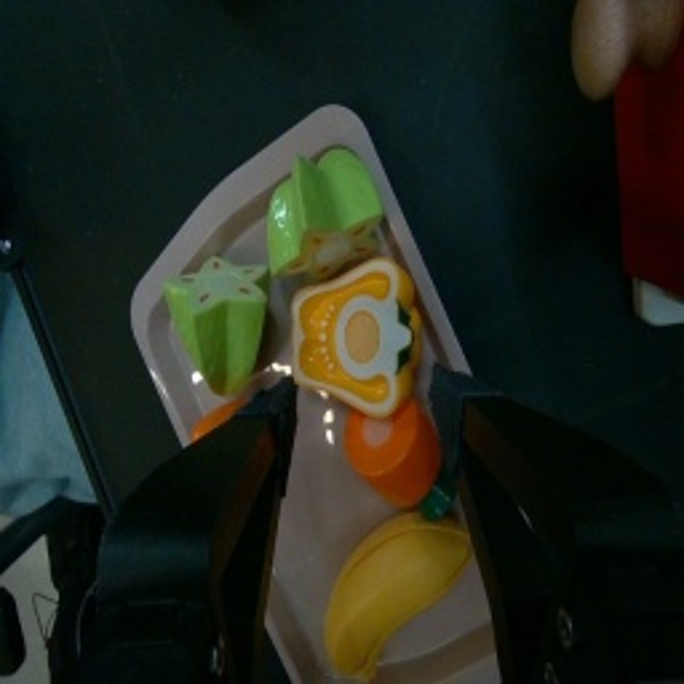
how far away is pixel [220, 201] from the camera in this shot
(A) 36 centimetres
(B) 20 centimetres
(B) 20 centimetres
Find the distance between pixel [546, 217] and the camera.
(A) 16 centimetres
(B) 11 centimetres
(A) 16 centimetres
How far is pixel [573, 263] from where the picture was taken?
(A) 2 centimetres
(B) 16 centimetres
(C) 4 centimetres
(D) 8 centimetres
(B) 16 centimetres
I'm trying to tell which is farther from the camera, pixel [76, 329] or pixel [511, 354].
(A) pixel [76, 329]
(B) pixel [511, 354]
(A) pixel [76, 329]
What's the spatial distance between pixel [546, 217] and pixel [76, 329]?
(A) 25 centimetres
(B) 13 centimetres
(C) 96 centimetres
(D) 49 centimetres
(A) 25 centimetres
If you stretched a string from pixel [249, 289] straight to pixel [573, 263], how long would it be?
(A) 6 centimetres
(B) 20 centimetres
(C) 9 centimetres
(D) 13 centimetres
(D) 13 centimetres
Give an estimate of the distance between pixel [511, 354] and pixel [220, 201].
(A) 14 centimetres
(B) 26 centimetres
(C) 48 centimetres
(A) 14 centimetres
